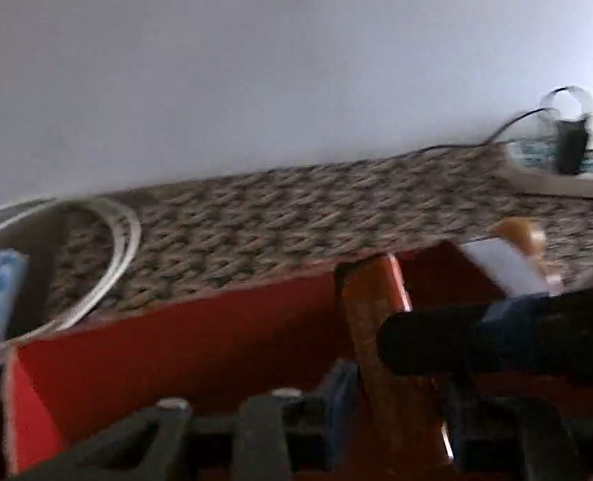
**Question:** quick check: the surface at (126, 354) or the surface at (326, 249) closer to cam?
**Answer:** the surface at (126, 354)

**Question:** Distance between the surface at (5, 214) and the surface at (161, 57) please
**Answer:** 27.3 centimeters

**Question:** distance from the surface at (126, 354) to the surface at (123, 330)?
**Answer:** 1.8 centimeters

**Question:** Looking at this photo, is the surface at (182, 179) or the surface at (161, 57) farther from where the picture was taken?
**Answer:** the surface at (182, 179)

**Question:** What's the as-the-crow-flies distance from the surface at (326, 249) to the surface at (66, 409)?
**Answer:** 31.4 centimeters

